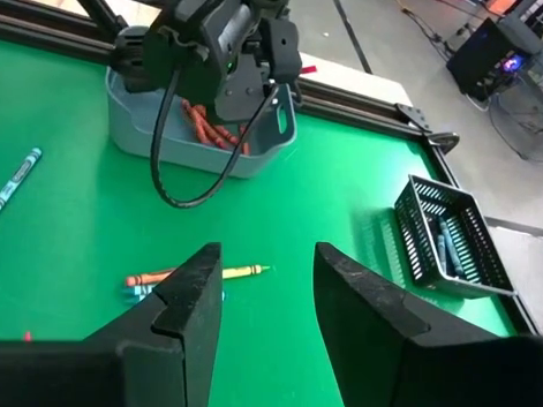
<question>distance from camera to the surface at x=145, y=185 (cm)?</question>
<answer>38.7</answer>
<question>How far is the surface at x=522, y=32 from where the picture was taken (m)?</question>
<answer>3.249</answer>
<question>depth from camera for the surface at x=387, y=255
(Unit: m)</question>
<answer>0.483</answer>
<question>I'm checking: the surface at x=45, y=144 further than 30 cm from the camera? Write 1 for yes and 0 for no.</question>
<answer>1</answer>
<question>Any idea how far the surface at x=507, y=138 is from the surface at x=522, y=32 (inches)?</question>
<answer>36.7</answer>
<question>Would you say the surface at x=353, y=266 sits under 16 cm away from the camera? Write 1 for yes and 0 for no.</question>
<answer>1</answer>
